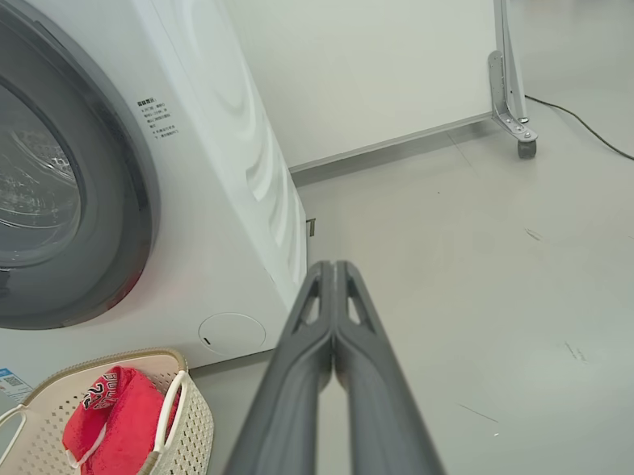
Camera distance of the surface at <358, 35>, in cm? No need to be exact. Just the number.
93
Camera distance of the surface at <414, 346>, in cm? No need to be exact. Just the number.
63
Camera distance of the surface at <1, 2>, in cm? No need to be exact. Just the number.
37
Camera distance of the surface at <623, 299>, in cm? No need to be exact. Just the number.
57
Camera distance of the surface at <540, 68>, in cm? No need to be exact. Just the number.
142
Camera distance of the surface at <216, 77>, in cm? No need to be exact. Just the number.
60
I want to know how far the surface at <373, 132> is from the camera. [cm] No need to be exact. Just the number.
107
